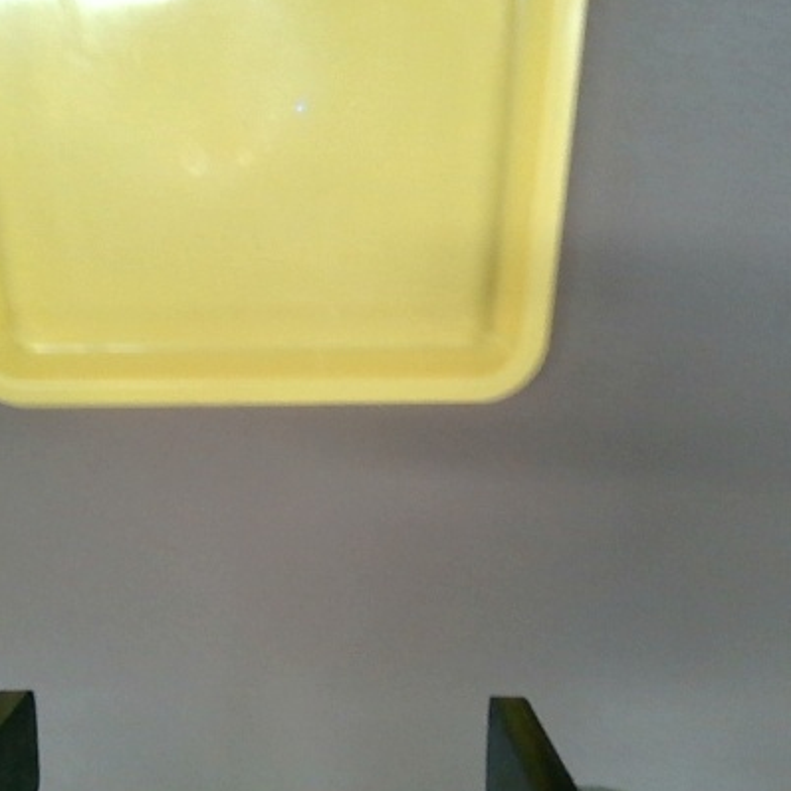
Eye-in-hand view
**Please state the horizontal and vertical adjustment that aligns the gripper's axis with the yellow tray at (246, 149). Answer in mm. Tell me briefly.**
Move the gripper 26mm left and 181mm up.

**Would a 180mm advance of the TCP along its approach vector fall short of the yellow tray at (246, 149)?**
yes

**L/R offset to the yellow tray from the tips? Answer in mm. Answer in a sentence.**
Relative to the jaws, the side-to-side position of the yellow tray is 26mm left.

